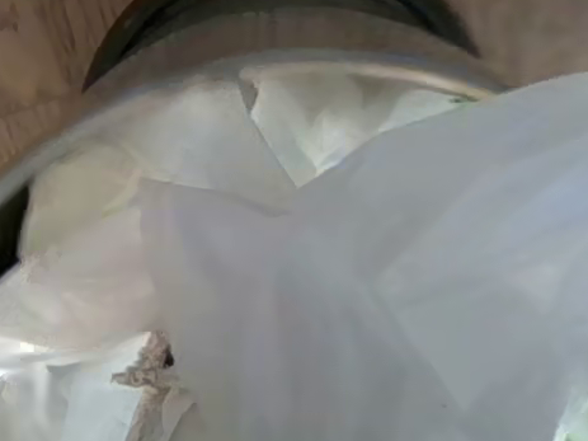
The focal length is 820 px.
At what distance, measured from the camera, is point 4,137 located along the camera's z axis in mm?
475

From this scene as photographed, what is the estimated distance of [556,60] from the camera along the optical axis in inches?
18.44

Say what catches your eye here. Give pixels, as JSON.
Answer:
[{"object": "bag", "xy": [462, 351]}]

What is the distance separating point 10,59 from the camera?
46.3 centimetres

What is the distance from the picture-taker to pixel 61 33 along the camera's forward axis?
0.460 metres

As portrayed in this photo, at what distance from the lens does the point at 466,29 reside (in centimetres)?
46.5

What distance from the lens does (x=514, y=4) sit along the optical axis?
0.462m

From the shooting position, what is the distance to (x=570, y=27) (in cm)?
46.5

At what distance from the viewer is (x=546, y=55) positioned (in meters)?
0.468
